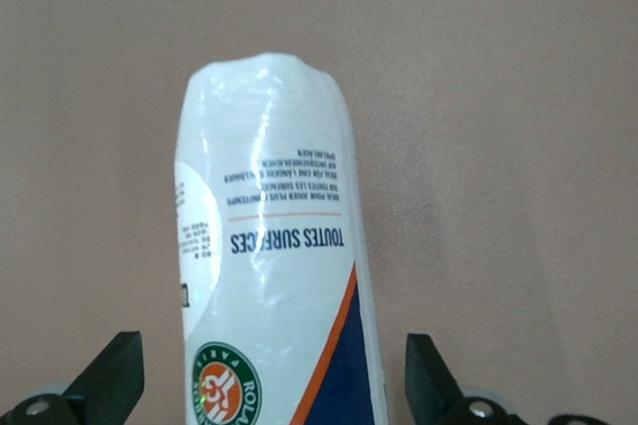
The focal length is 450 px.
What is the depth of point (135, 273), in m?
0.230
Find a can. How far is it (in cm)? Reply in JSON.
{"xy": [265, 209], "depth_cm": 14.8}
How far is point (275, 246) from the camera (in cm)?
14.5
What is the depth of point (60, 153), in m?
0.253
